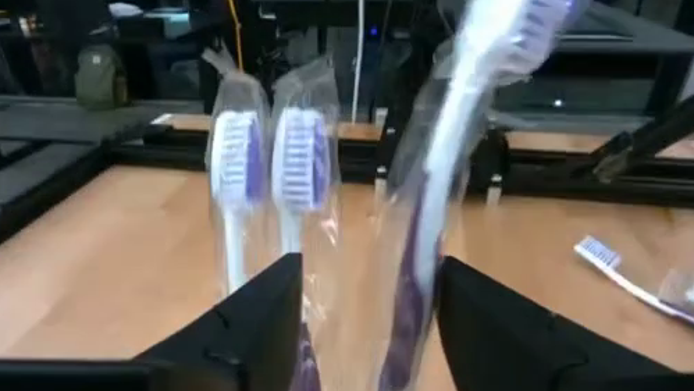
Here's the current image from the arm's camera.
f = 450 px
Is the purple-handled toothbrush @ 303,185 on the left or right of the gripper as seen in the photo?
left
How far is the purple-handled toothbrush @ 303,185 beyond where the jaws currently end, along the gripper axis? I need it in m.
0.025
